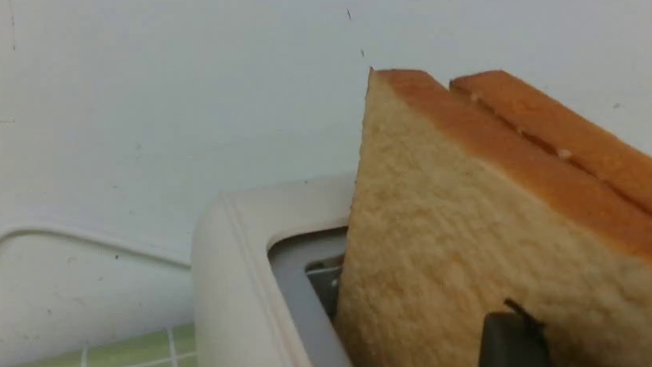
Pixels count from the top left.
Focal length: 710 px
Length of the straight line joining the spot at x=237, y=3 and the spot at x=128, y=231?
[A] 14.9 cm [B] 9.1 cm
[A] 14.9 cm
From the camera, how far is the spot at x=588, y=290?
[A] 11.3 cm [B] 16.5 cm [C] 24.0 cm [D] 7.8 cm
[A] 11.3 cm
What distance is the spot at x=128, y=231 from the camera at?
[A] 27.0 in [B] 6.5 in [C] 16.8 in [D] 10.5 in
[C] 16.8 in
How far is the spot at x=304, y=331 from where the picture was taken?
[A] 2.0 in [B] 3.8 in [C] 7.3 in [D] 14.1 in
[C] 7.3 in
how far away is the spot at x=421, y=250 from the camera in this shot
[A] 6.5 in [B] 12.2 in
[A] 6.5 in
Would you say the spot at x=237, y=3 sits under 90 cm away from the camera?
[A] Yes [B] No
[A] Yes
